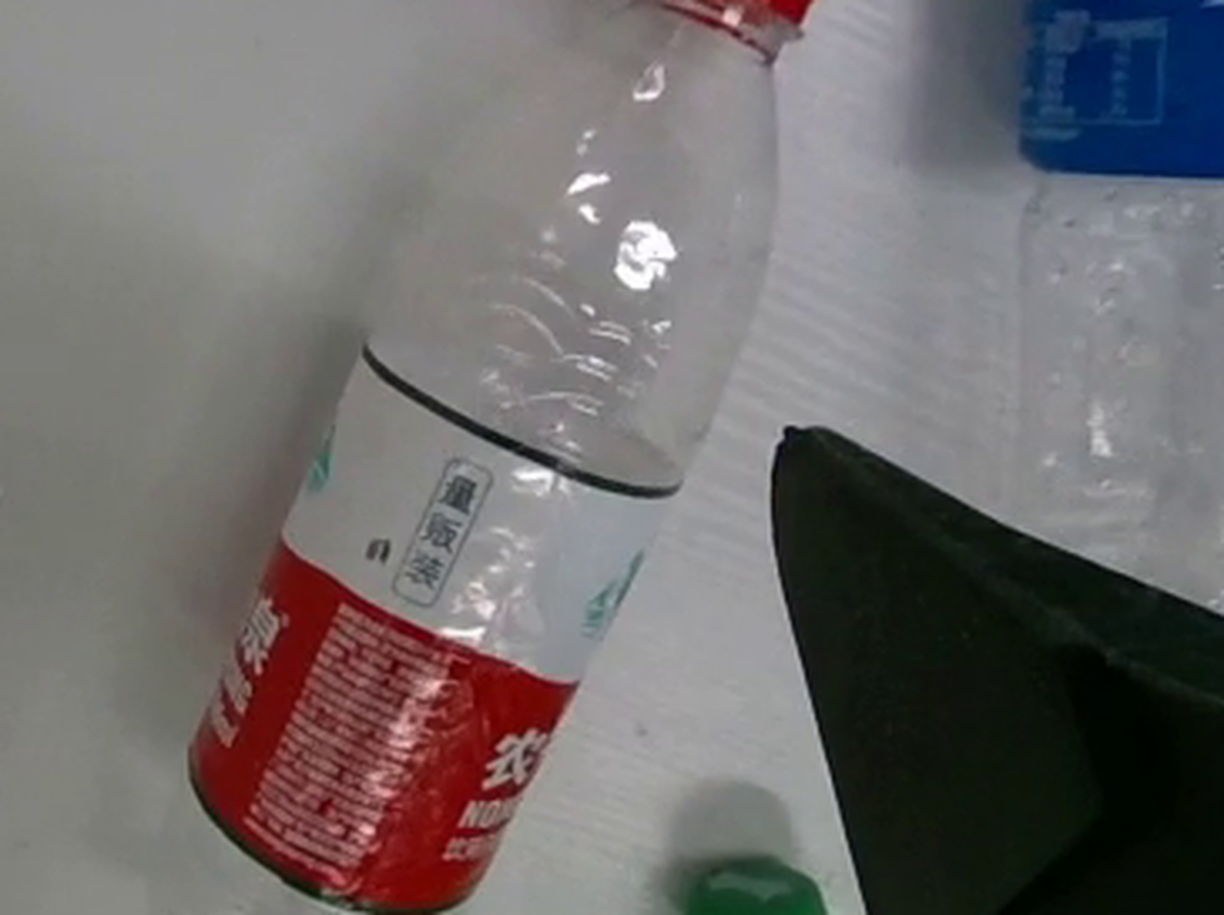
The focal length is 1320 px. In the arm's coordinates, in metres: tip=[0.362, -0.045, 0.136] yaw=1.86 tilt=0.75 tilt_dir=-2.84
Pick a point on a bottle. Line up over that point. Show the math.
Bottle: pixel (524, 417)
Spot straight below the gripper: (401, 336)
Gap right in the image ~ 0.020 m
Gap up in the image ~ -0.012 m
Image right, in the arm's axes = (cos(yaw), sin(yaw)) = (cos(1.86), sin(1.86)) = (-0.285, 0.958)
Image up, in the arm's axes = (-sin(yaw), cos(yaw)) = (-0.958, -0.285)
Move = gap right * image right + gap up * image up = 0.020 * (-0.285, 0.958) + (-0.012) * (-0.958, -0.285) = (0.006, 0.023) m
Goal = tip + move = (0.362, -0.045) + (0.006, 0.023) = (0.368, -0.022) m
Length of the move = sqrt(0.006**2 + 0.023**2) = 0.024 m
Lined up already (within 0.02 m)? 0.024 >= 0.02, so no
